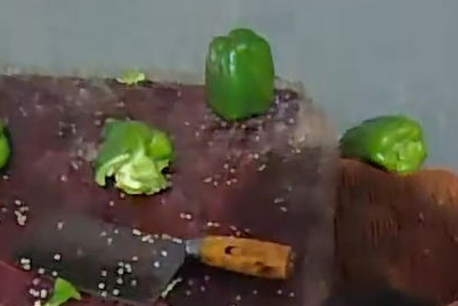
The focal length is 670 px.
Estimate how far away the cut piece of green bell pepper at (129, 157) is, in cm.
68.6
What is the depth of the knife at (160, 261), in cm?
60.4
